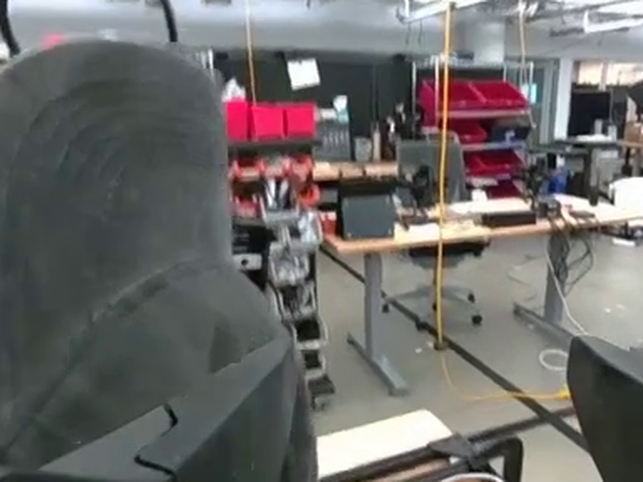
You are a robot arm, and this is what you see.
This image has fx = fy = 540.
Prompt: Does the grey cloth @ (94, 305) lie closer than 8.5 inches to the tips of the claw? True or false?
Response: True.

